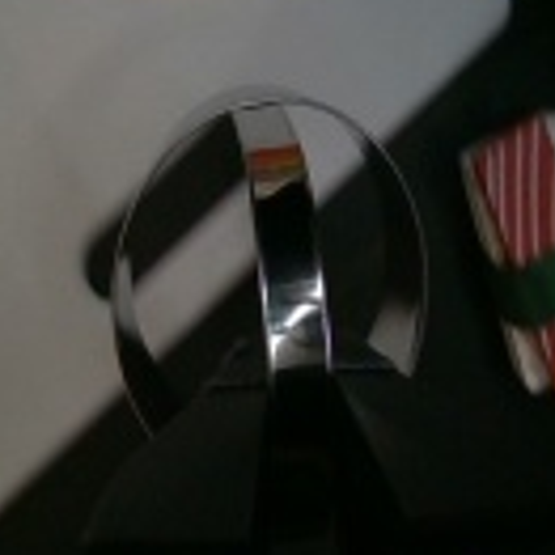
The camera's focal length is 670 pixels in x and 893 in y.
By my estimate, the surface at (141, 497) is 3 inches from the camera.
Straight-line distance, the surface at (535, 324) to the surface at (184, 82): 6 inches.
The distance from the surface at (480, 502) to the surface at (146, 137) is 8 inches.
Given the surface at (480, 502) and the surface at (480, 357), the farther one from the lens is the surface at (480, 357).
The camera sees the surface at (129, 74) at a depth of 10 inches.
